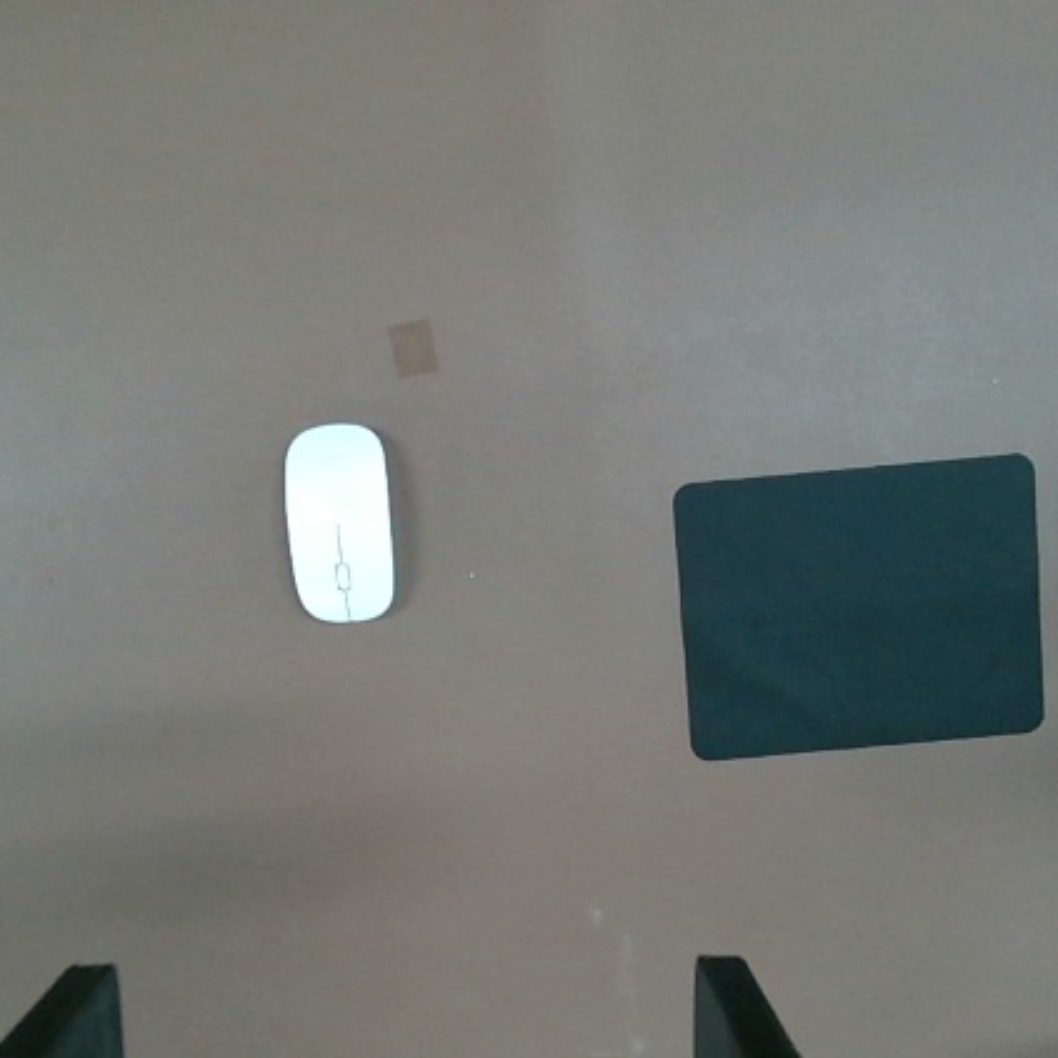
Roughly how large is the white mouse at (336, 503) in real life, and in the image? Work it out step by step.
True size ≈ 11.1 cm
Endpoints: (331, 426), (346, 621)
Apparent size = √((346 − 331)² + (621 − 426)²) = 196 px
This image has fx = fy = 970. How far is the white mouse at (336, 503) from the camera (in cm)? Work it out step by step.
Depth = focal length × true size ÷ apparent size = 970 × 11.1 ÷ 196 = 54.9 cm
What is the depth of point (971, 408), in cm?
54.7
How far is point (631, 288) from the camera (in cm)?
54.3
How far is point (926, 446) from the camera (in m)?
0.550
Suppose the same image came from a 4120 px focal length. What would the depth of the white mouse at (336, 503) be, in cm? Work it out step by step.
Depth = focal length × true size ÷ apparent size = 4120 × 11.1 ÷ 196 = 233.3 cm
